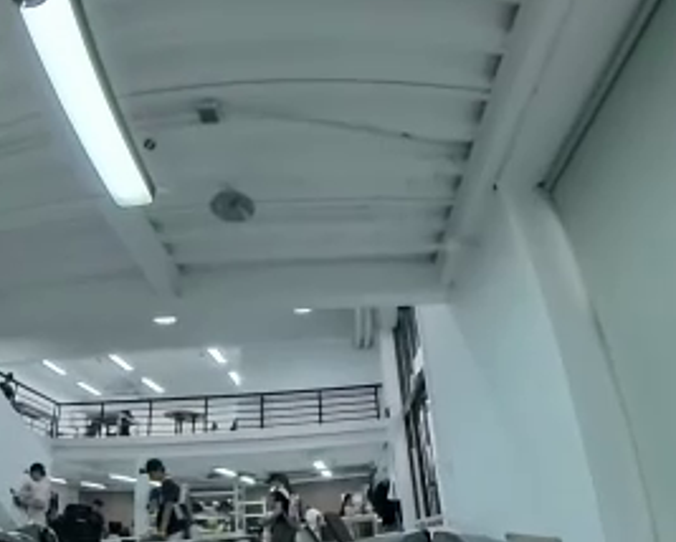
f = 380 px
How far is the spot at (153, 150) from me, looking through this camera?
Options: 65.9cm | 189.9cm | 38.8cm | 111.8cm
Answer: 189.9cm
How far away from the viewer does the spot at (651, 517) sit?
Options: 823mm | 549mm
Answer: 823mm
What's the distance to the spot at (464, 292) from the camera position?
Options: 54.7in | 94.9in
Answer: 94.9in
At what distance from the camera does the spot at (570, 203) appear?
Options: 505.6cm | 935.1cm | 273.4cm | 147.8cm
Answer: 147.8cm
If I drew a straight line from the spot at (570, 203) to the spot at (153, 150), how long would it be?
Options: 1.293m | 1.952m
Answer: 1.952m
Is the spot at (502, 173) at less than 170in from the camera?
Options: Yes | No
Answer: Yes
